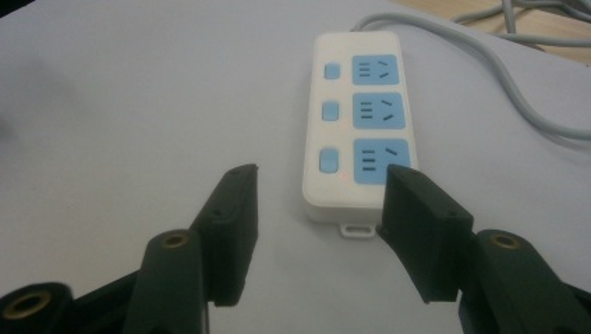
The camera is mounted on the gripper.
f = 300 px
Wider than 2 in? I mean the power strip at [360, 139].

yes

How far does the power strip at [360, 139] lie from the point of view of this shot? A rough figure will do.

approximately 20 cm

